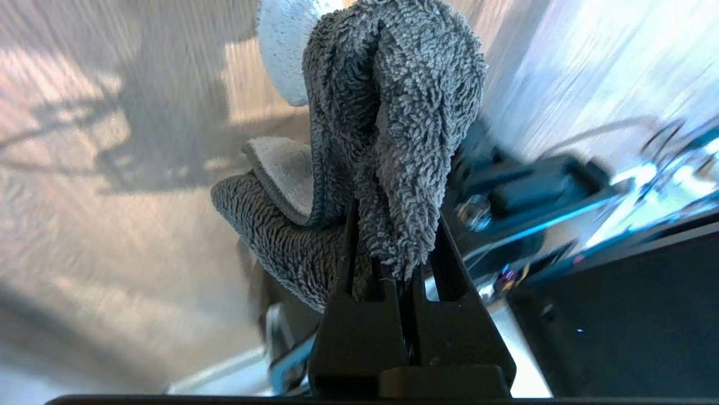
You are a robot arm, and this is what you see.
Question: What's farther from the viewpoint: the surface at (x=198, y=194) or the surface at (x=64, y=133)?
Answer: The surface at (x=198, y=194)

Question: What's farther from the viewpoint: the surface at (x=168, y=127) or the surface at (x=292, y=117)?
Answer: The surface at (x=292, y=117)

Question: What's farther from the viewpoint: the surface at (x=517, y=136) or the surface at (x=62, y=21)?
Answer: The surface at (x=517, y=136)

